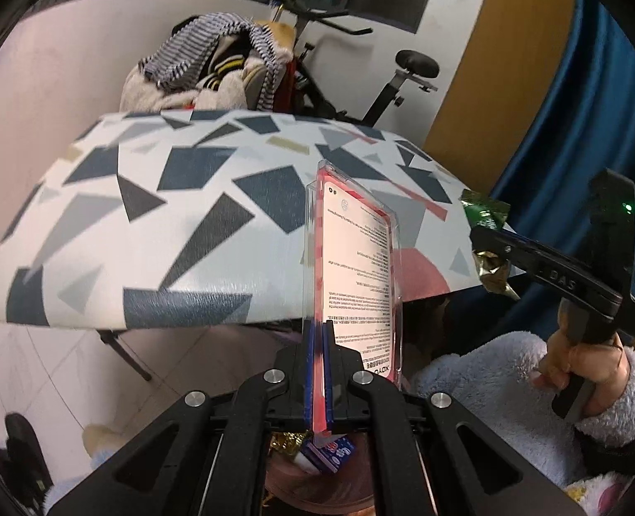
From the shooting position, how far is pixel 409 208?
1.274ft

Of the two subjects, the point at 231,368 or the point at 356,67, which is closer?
the point at 231,368

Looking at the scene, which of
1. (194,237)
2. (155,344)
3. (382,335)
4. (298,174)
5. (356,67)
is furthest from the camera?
(356,67)

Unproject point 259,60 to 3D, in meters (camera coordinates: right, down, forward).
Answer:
(-0.193, -0.656, 0.644)

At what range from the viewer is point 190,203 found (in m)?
0.271

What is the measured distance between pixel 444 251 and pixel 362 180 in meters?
0.180

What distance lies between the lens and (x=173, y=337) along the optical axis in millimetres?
612

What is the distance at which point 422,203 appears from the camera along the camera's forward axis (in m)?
0.415

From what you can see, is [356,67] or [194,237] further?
[356,67]

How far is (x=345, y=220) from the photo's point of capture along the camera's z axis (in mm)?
162

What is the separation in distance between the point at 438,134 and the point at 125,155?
855mm

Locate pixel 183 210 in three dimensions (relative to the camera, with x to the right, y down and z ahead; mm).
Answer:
(-153, -54, 260)

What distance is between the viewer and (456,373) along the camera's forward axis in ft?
1.151

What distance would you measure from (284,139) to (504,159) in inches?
27.67

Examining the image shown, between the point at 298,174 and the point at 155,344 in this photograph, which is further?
the point at 155,344

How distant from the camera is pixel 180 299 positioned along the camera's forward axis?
0.624 ft

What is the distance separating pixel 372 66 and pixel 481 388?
4.843 feet

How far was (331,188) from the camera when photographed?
15.9 cm

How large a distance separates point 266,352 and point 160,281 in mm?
532

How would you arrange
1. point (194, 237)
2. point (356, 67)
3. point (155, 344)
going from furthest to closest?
point (356, 67), point (155, 344), point (194, 237)

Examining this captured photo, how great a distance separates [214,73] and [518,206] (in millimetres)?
1094

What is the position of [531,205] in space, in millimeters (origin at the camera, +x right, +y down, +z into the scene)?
(622, -156, 537)

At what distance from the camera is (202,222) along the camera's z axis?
0.838ft
